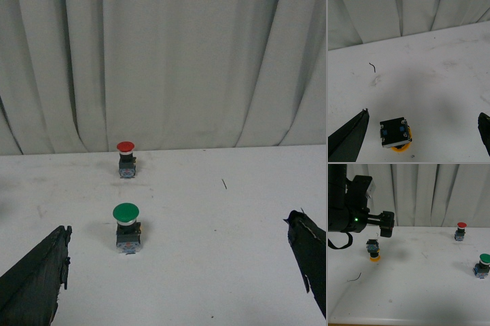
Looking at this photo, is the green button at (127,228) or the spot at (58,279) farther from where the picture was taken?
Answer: The green button at (127,228) is farther.
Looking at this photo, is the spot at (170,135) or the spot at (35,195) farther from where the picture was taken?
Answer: The spot at (170,135) is farther.
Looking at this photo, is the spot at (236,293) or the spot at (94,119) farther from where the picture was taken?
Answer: The spot at (94,119) is farther.
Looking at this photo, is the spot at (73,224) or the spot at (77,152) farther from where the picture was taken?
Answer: The spot at (77,152) is farther.
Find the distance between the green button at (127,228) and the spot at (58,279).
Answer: They're about 30.9 cm apart.
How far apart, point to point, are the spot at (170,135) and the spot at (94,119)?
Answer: Roughly 19.3 cm.
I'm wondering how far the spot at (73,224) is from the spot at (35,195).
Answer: Roughly 13.4 cm.
